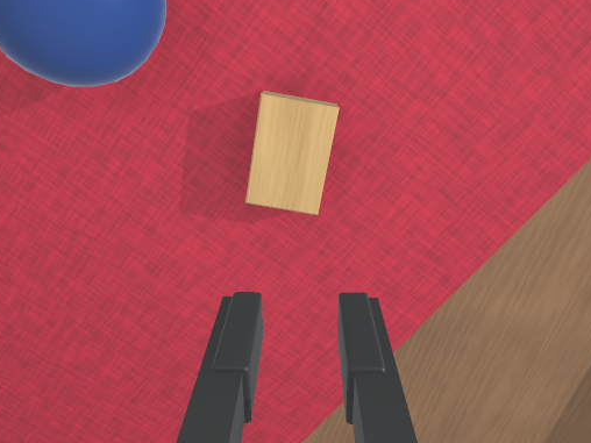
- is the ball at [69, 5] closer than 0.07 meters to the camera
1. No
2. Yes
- 1. No
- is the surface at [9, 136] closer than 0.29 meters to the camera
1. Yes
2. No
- 1. Yes
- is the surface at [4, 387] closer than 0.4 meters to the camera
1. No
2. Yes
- 2. Yes
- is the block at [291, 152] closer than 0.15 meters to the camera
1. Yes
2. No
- 2. No
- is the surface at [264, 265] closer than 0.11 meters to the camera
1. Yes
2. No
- 2. No
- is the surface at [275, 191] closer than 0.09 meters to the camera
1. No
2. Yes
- 1. No
